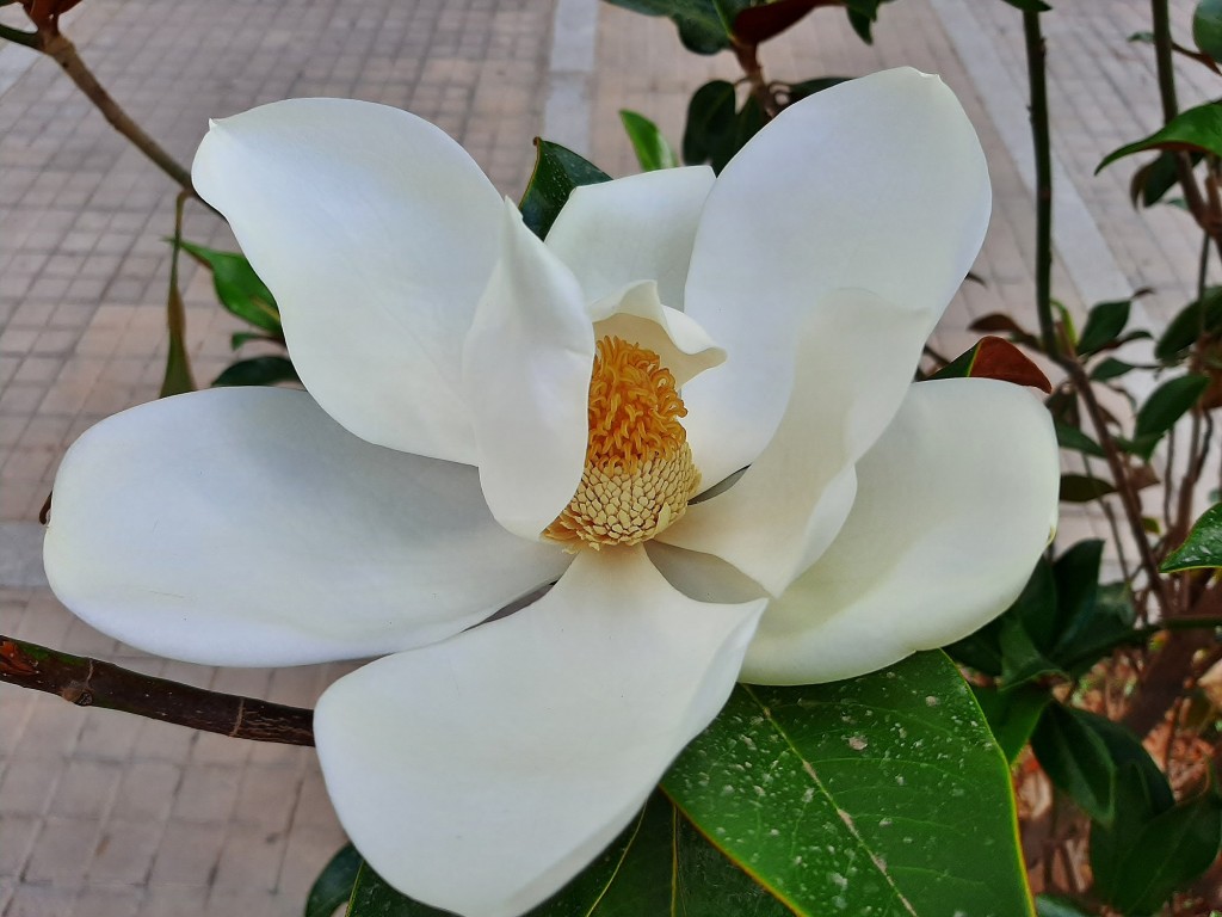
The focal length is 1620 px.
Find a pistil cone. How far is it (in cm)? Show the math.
Pixel: (629, 453)
Endpoints: (615, 543), (645, 350)
Size in the image = √((645 − 615)² + (543 − 350)²) = 195 px
True size ≈ 4.7 cm
Distance from the camera = focal length × true size / size in the image = 1620 × 4.7 / 195 = 39.0 cm
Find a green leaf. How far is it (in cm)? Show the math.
Pixel: (1075, 761)
Endpoints: (1045, 708), (1111, 819)
Size in the image = √((1111 − 1045)² + (819 − 708)²) = 129 px
True size ≈ 4.5 cm
Distance from the camera = focal length × true size / size in the image = 1620 × 4.5 / 129 = 56.5 cm
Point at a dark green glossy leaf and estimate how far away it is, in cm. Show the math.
Pixel: (1121, 829)
Endpoints: (1099, 896), (1140, 768)
Size in the image = √((1140 − 1099)² + (896 − 768)²) = 134 px
True size ≈ 5.1 cm
Distance from the camera = focal length × true size / size in the image = 1620 × 5.1 / 134 = 61.7 cm
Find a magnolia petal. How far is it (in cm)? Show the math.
Pixel: (271, 536)
Endpoints: (51, 514), (561, 568)
Size in the image = √((561 − 51)² + (568 − 514)²) = 513 px
True size ≈ 11.6 cm
Distance from the camera = focal length × true size / size in the image = 1620 × 11.6 / 513 = 36.6 cm
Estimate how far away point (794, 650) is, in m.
0.34
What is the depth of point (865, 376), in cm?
34.7
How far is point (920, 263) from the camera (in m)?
0.37
